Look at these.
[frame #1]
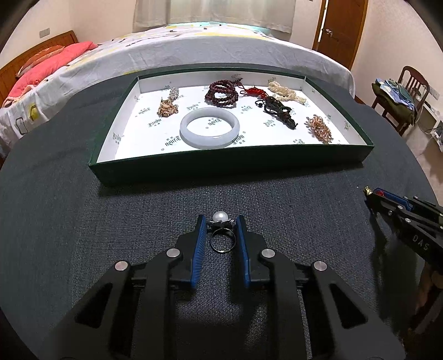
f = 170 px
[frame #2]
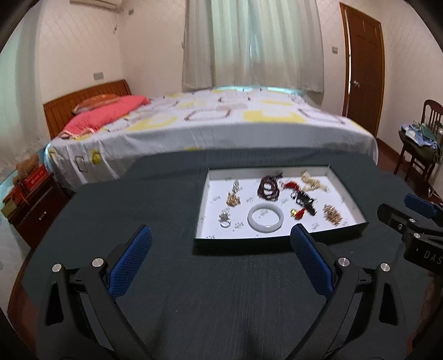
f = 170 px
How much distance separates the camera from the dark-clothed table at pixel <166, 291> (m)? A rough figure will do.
approximately 0.21 m
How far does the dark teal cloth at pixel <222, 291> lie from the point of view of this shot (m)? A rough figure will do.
approximately 0.21 m
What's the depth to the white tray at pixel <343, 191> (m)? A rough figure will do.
approximately 0.32 m
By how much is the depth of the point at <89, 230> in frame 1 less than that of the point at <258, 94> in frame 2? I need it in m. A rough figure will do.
1.23 m
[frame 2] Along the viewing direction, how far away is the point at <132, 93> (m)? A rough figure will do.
approximately 1.85 m
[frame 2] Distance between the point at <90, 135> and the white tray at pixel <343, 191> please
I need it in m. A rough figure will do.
approximately 1.20 m
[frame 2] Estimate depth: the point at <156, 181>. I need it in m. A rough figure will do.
approximately 0.45 m
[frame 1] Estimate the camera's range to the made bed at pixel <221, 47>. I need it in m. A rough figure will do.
approximately 0.39 m
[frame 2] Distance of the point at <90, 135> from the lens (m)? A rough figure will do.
approximately 0.78 m
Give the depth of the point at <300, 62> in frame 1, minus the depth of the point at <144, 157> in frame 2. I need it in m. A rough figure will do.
-0.20 m
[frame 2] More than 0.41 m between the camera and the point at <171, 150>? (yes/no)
yes
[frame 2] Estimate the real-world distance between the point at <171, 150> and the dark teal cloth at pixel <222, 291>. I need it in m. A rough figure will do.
approximately 0.56 m
